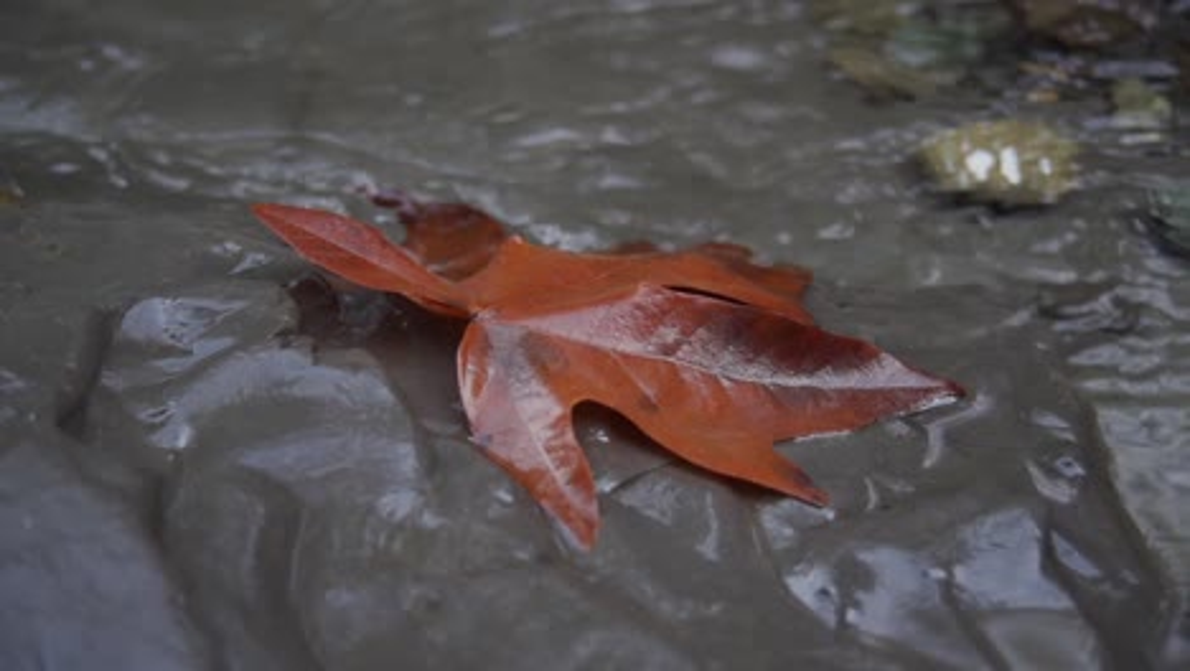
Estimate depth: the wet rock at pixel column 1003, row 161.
0.528 m
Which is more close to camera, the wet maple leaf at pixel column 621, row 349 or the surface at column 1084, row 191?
the wet maple leaf at pixel column 621, row 349
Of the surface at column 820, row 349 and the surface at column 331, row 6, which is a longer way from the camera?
the surface at column 331, row 6
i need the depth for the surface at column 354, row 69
0.581 m
